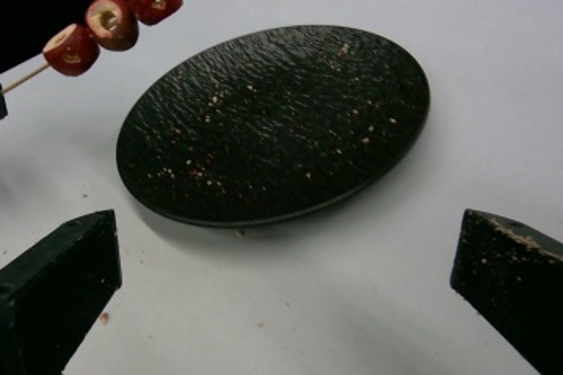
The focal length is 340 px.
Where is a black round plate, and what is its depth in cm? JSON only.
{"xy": [278, 121], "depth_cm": 23.6}
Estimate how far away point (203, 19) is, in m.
0.408
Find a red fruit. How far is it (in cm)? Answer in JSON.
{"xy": [69, 50], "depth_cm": 20.1}
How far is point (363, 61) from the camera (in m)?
0.243
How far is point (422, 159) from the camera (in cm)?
19.7
